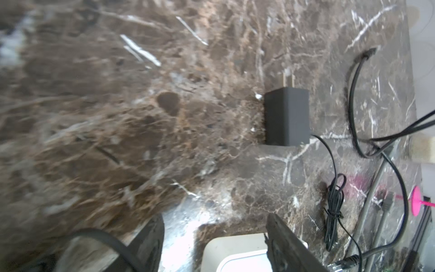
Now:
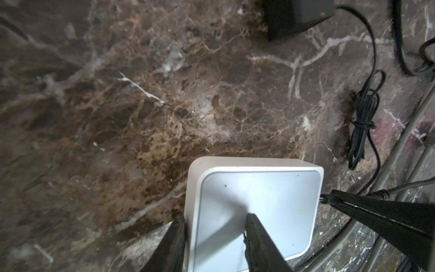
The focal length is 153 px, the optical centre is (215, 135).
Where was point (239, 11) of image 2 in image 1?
[252, 129]
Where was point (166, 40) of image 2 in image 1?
[205, 154]
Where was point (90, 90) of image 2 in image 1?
[151, 194]
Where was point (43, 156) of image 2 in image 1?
[109, 249]
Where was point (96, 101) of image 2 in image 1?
[154, 202]
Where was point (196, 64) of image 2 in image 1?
[222, 167]
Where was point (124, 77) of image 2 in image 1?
[174, 182]
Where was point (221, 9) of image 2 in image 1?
[241, 129]
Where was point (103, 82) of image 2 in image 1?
[161, 187]
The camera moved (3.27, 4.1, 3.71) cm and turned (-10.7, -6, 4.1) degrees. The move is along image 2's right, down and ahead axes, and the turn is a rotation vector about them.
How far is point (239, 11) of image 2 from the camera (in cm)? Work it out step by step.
Same point in image 1: (252, 129)
Lens distortion: small, but non-square pixels can throw off triangulation
Estimated depth ≈ 10.0 cm
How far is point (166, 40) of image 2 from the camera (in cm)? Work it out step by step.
Same point in image 1: (205, 154)
Lens distortion: small, but non-square pixels can throw off triangulation
Estimated depth ≈ 8.6 cm
